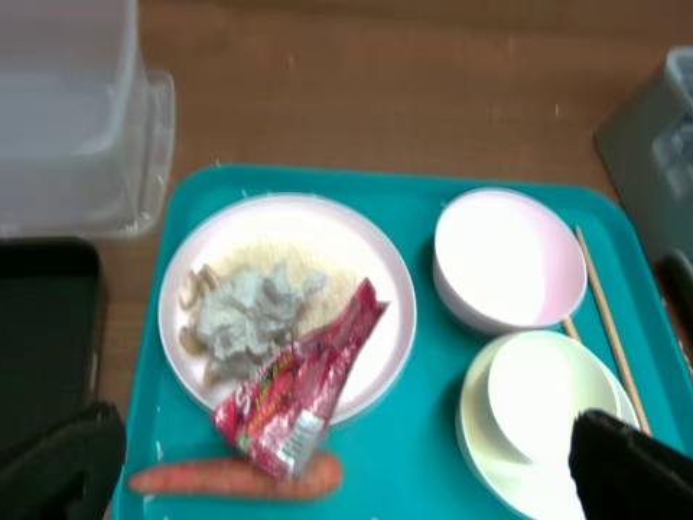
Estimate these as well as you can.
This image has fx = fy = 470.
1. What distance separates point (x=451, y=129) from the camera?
Roughly 48.3 cm.
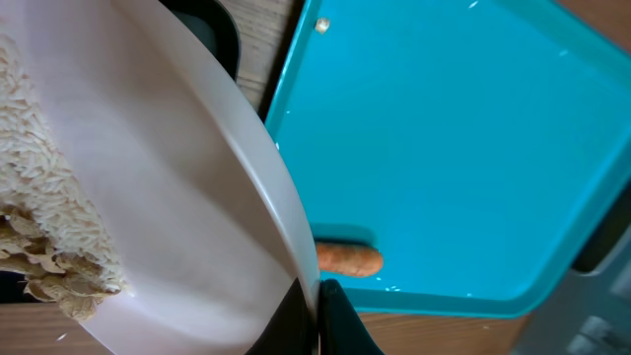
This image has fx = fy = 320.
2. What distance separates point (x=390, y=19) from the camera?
Roughly 22.0 cm.
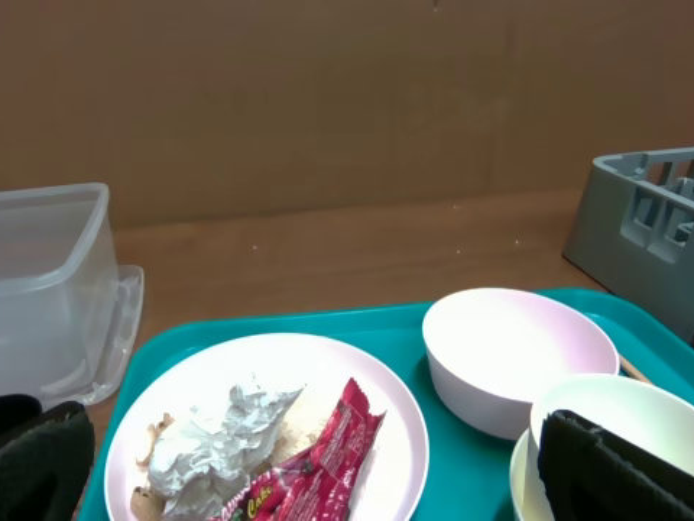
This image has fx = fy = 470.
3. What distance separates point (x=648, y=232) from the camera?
Roughly 41.4 cm.
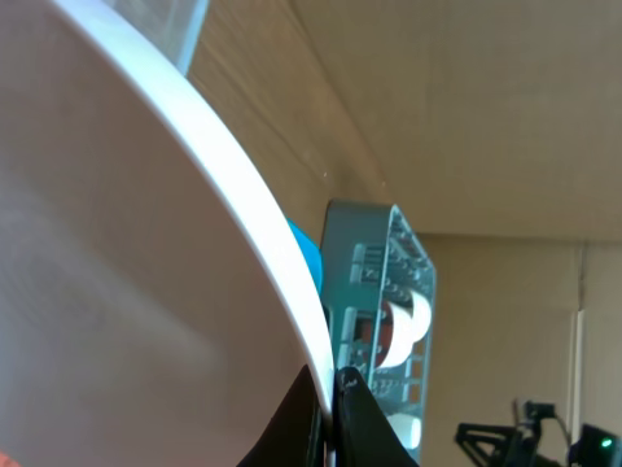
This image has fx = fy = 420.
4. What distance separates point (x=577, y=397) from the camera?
Roughly 101.1 cm.
